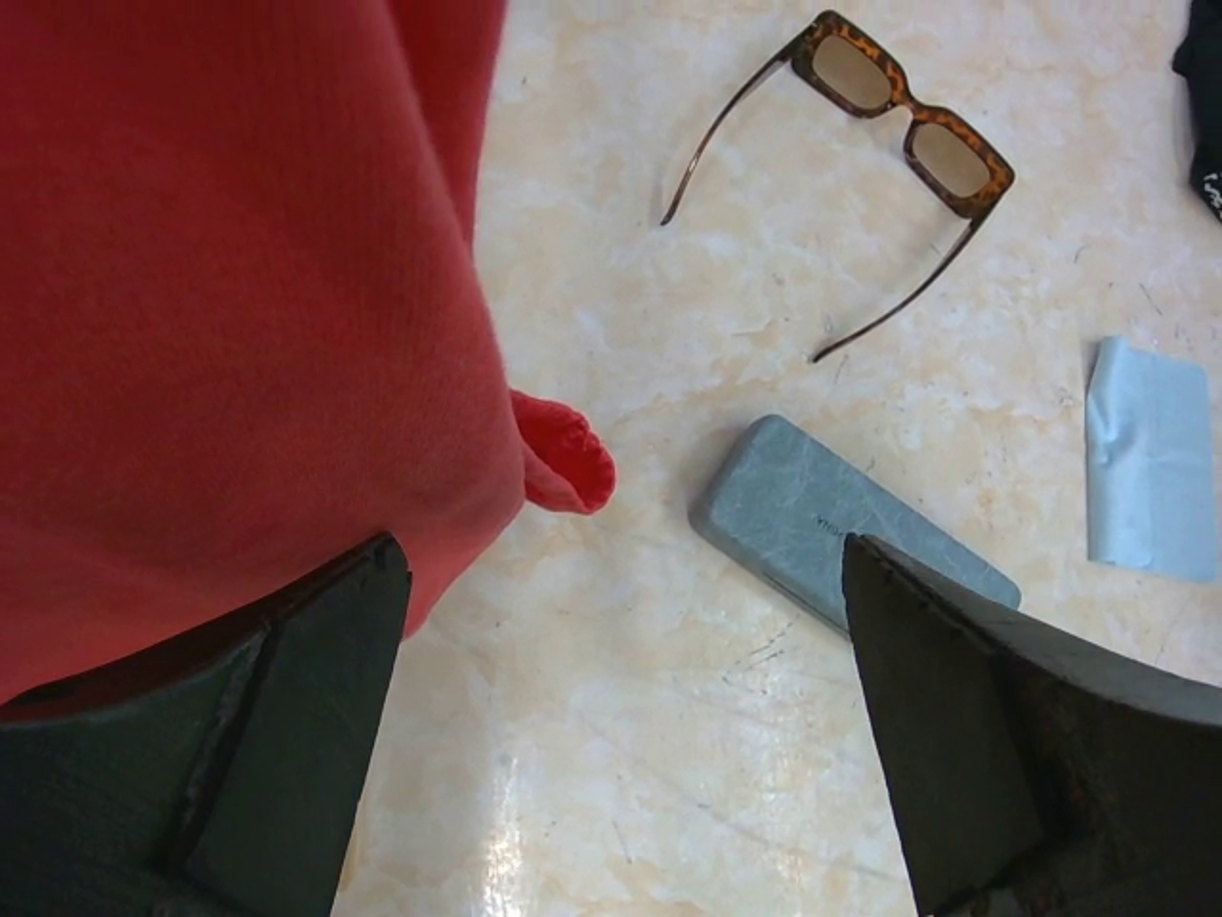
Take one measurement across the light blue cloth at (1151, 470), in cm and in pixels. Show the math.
Physical span ≈ 13.5 cm
Edge pixels: (1149, 353), (1153, 571)
Span in the image = √((1153 - 1149)² + (571 - 353)²) = 218 px
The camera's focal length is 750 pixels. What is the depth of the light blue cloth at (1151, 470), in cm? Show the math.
Distance = focal length · physical span / span in the image = 750 · 13.5 / 218 = 46.4 cm
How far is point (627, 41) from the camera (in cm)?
42.9
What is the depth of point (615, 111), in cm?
41.7
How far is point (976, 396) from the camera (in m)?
0.426
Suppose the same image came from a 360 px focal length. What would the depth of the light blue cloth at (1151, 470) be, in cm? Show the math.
Distance = focal length · physical span / span in the image = 360 · 13.5 / 218 = 22.3 cm
